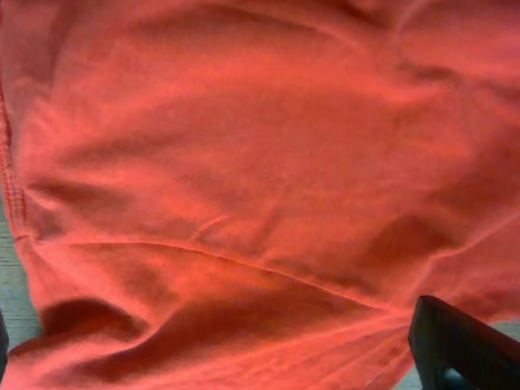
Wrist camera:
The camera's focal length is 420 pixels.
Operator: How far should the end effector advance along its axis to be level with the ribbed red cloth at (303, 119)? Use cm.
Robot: approximately 11.5 centimeters
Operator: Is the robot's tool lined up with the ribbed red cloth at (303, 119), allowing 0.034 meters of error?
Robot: no
